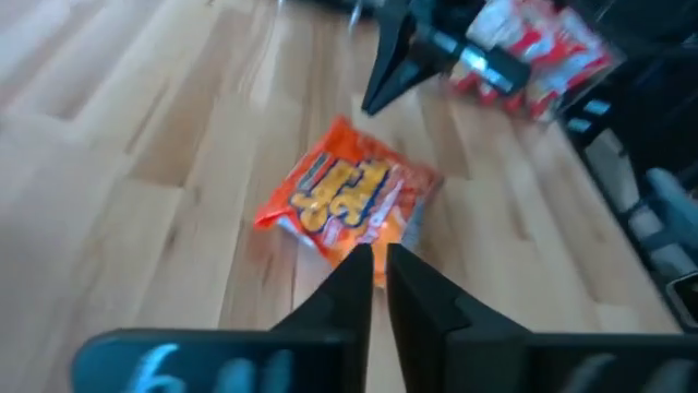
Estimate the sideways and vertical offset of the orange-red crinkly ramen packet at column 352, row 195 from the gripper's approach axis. Left by 1.0 centimetres and down by 2.9 centimetres.
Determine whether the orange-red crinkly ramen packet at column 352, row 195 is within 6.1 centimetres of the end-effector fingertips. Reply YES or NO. NO.
